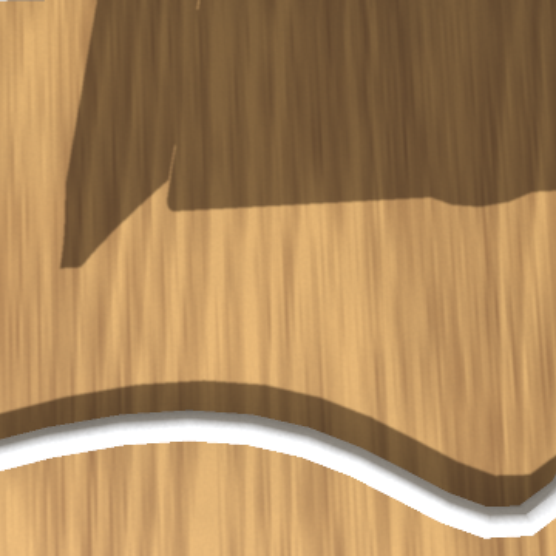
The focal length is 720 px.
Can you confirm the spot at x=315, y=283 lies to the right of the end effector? yes
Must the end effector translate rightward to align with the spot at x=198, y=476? no
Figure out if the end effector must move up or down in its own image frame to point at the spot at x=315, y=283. up
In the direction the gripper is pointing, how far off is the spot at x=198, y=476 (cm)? 2.1
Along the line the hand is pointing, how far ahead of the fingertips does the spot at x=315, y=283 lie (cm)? 4.3
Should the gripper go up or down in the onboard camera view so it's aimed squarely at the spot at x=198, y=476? down
